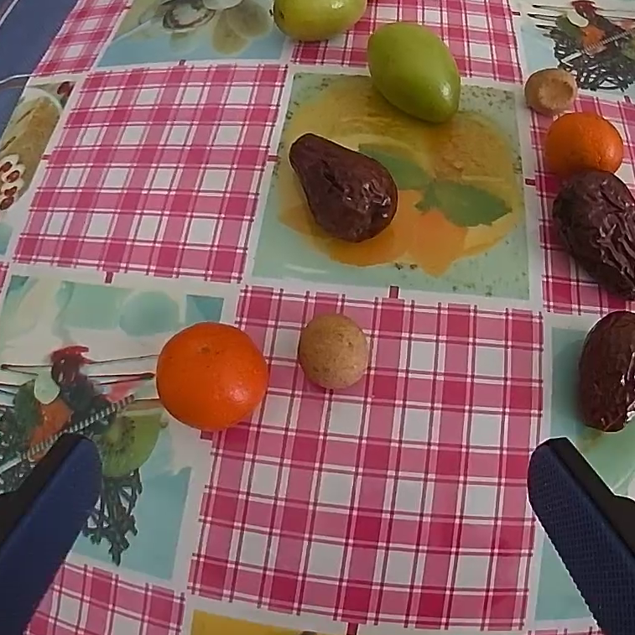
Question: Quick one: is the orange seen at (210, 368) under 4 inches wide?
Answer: yes

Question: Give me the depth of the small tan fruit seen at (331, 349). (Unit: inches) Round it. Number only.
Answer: 7

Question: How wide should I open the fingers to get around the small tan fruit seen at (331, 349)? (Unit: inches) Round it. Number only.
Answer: 1

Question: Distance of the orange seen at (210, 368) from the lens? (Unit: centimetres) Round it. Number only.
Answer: 16

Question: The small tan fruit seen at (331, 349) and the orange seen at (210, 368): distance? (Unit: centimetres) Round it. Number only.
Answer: 4

